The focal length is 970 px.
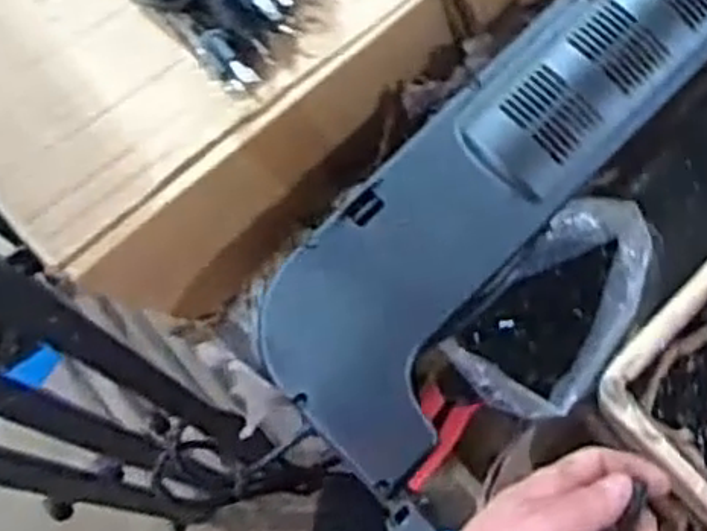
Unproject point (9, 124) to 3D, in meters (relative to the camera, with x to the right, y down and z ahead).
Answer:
(-0.228, -0.103, 0.766)

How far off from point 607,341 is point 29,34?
485 mm

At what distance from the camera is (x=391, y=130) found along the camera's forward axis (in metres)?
0.768

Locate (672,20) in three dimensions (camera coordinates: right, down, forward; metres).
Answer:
(0.231, -0.178, 0.661)

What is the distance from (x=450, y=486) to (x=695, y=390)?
0.231m

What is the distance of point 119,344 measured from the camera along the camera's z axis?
850mm

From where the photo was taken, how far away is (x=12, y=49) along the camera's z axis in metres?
0.787

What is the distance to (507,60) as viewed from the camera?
27.33 inches

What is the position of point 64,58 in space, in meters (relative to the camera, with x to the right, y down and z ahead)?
(-0.199, -0.155, 0.783)

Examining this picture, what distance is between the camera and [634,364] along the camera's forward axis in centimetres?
68.7

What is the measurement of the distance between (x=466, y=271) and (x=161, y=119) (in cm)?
25.2

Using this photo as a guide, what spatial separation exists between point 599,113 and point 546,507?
28.0cm

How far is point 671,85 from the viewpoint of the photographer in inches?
25.89

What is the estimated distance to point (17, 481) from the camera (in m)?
1.111

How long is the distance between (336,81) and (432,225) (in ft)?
1.382

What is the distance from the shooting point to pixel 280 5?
27.88 inches

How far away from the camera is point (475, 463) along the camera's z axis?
87.0 centimetres
